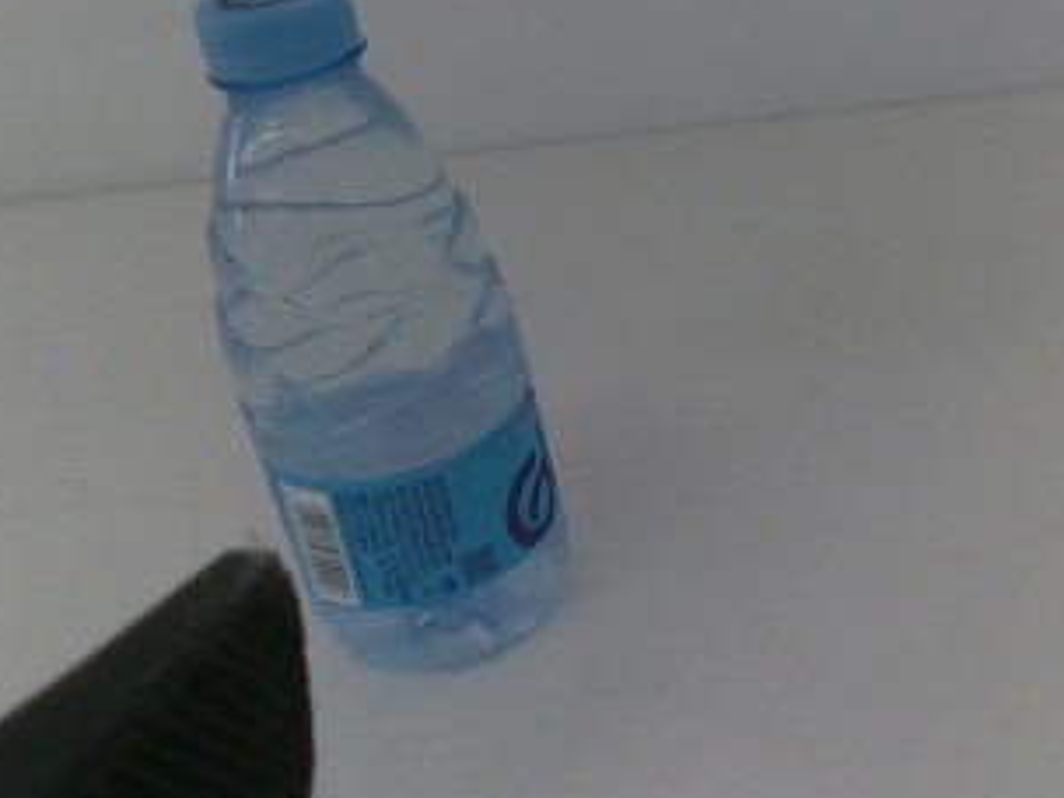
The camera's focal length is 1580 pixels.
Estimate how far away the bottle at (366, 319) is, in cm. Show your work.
Actual size ≈ 6.3 cm
Edge pixels: (229, 357), (506, 282)
Size in the image = √((506 - 229)² + (357 - 282)²) = 287 px
Depth = focal length · actual size / size in the image = 1580 · 6.3 / 287 = 34.7 cm
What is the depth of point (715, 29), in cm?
63.2
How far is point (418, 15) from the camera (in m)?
0.636
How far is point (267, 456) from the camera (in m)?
0.363
